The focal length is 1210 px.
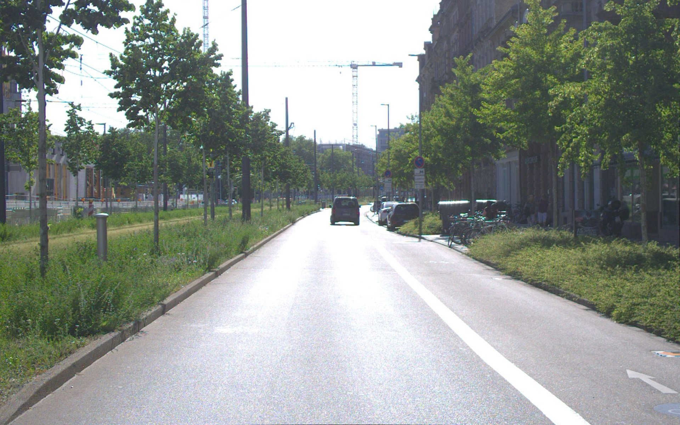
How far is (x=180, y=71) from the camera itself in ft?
78.5

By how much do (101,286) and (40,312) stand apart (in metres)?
0.73

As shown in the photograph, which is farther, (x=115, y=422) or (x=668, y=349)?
(x=668, y=349)

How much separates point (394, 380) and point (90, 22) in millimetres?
6199

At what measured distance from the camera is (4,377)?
9582mm

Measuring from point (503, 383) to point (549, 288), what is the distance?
12865 millimetres

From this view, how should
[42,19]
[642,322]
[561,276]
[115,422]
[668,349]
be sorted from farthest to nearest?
[561,276], [642,322], [42,19], [668,349], [115,422]

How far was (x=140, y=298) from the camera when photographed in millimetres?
14346

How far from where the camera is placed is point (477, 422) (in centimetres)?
867

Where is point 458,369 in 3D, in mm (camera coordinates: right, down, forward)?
(1129, 1496, 11323)

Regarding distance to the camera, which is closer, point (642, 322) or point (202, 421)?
point (202, 421)

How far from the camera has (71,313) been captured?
40.2 feet

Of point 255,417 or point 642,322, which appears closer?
point 255,417

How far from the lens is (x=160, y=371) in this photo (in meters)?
10.9

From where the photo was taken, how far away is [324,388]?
10023 mm

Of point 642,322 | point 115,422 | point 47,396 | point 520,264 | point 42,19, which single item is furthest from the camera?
point 520,264

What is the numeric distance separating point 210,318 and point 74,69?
3.64 m

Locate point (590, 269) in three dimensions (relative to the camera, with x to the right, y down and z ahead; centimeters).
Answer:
(453, 109, 2175)

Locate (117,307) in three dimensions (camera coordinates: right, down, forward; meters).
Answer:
(-2.46, 1.10, 13.59)

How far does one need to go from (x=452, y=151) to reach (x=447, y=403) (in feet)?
180

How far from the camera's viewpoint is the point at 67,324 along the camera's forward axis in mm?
11896

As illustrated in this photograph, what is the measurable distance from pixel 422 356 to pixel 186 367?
2518 mm

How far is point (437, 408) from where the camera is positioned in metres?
9.20
